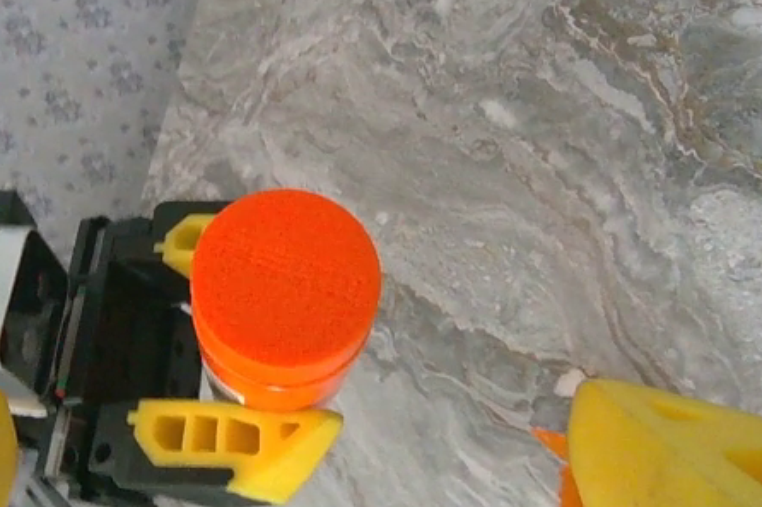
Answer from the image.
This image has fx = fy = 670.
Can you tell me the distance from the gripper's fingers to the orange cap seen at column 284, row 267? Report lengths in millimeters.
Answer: 83 millimeters, roughly.
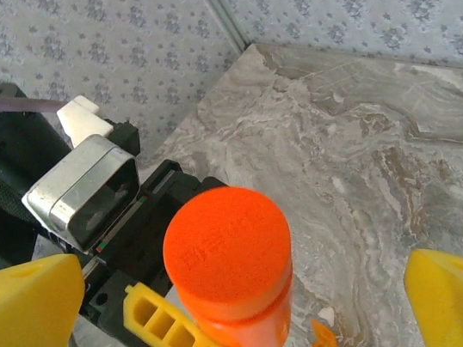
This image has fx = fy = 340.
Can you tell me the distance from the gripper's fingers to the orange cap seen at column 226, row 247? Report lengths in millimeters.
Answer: 37 millimeters, roughly.
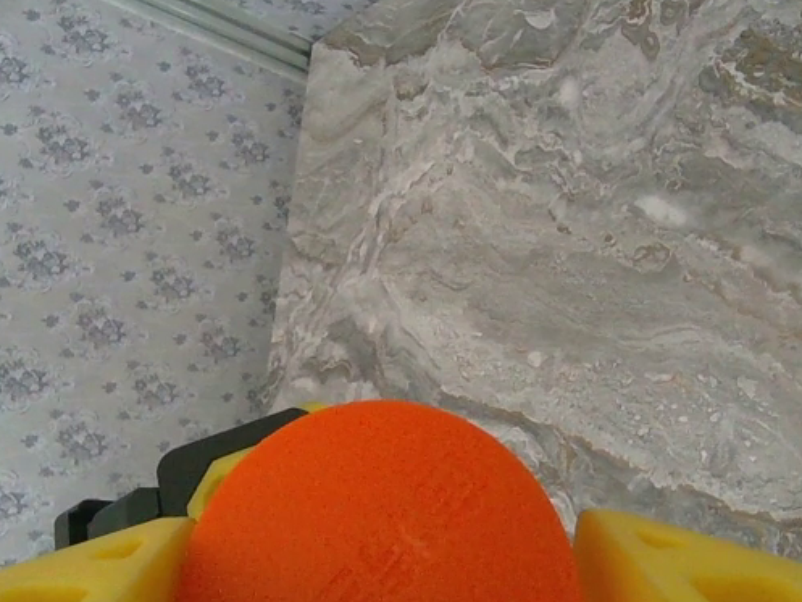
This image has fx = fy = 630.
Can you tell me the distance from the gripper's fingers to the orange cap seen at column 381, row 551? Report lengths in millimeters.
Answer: 18 millimeters, roughly.
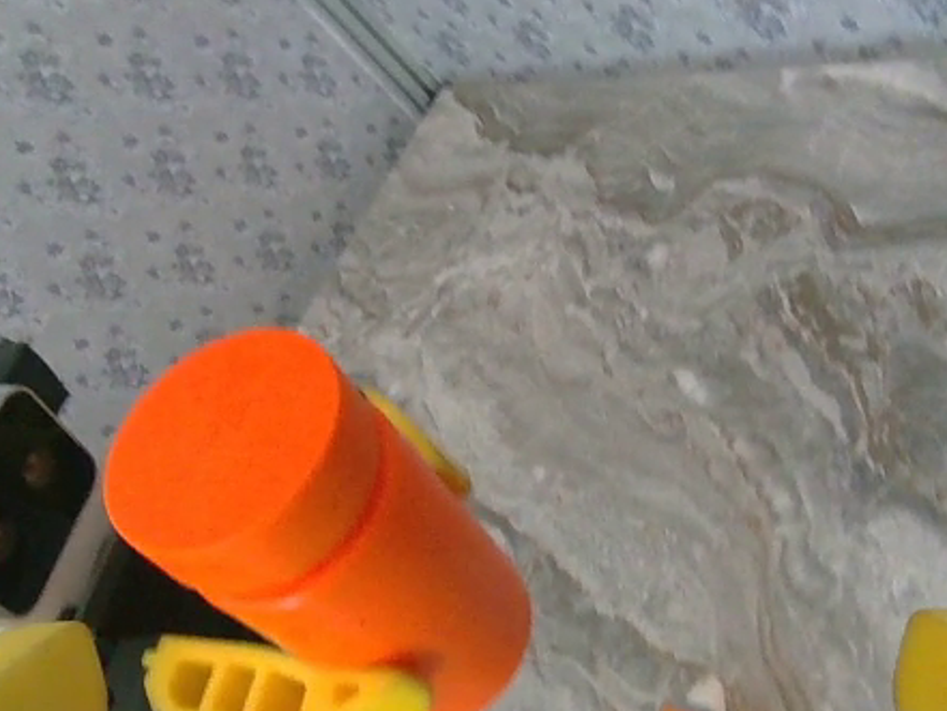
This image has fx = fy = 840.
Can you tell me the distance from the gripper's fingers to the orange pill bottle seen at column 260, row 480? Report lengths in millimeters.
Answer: 71 millimeters, roughly.
